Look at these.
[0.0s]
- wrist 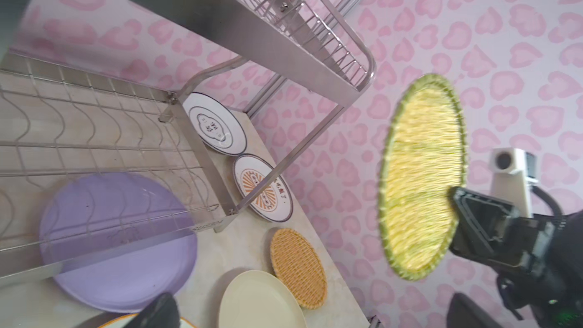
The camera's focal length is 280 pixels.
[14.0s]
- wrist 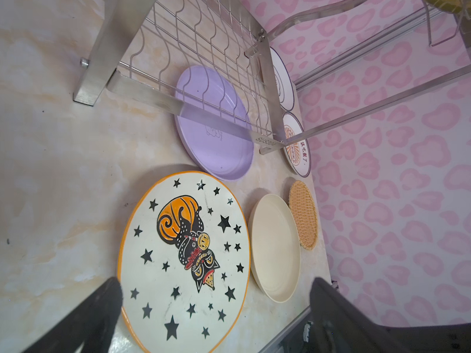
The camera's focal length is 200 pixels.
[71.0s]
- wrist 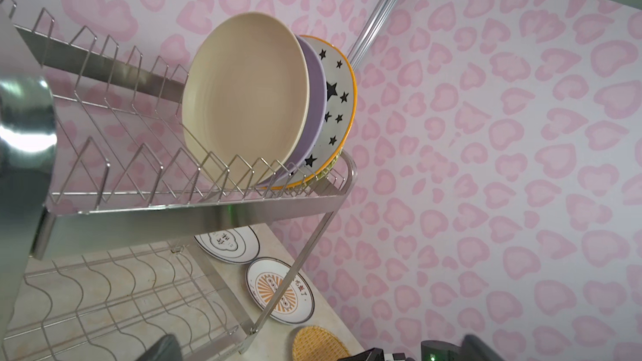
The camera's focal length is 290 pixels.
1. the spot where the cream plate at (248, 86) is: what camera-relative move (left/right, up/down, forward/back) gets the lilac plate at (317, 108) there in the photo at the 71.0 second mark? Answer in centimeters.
8.4 to the left, 3.0 up, 1.9 forward
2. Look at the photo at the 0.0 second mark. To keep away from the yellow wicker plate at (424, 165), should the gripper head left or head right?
left
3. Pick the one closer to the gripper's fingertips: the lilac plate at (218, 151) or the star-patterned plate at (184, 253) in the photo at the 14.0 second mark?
star-patterned plate
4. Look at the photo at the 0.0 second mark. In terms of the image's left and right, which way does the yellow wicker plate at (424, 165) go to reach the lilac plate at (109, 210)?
left
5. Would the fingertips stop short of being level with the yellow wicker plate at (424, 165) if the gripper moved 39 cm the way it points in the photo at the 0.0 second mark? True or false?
false
